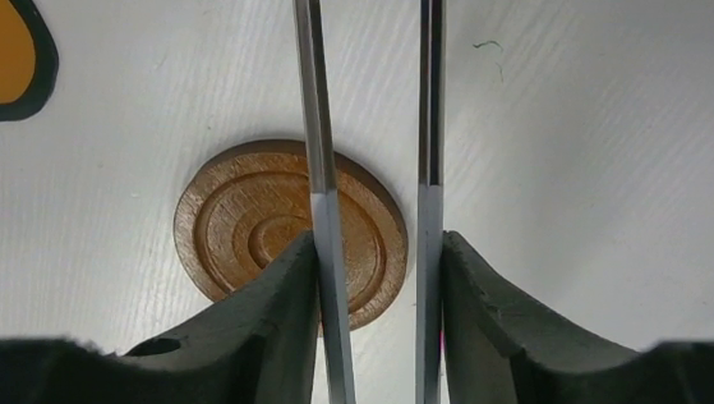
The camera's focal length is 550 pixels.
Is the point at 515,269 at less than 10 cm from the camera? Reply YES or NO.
NO
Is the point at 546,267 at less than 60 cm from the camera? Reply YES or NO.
YES
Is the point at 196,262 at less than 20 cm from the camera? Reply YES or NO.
NO
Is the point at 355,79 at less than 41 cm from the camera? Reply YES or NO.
YES
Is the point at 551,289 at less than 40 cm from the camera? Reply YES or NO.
YES
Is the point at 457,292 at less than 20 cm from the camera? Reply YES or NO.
YES
